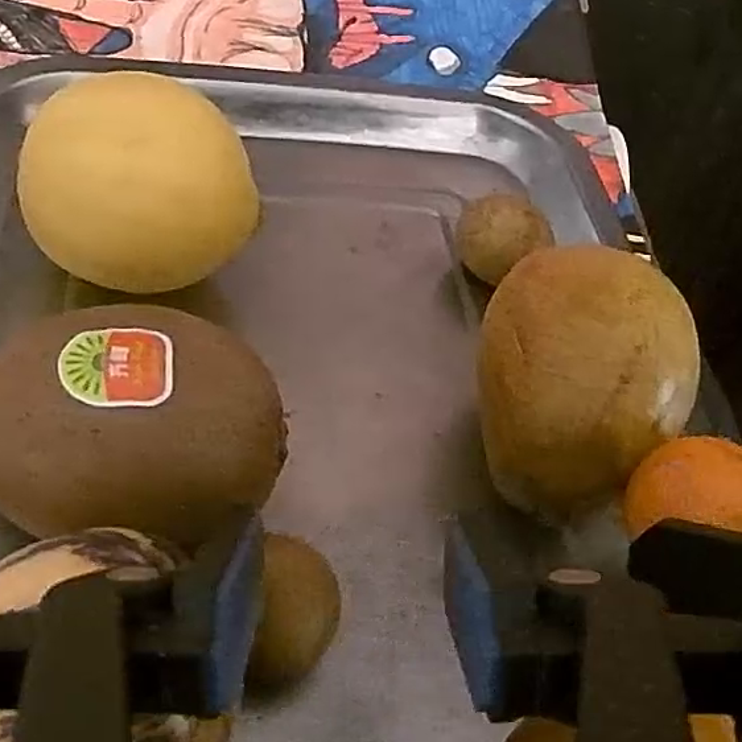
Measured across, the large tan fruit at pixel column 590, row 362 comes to 0.05 m.
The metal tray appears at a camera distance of 0.27 m.
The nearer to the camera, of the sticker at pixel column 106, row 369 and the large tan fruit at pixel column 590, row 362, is the sticker.
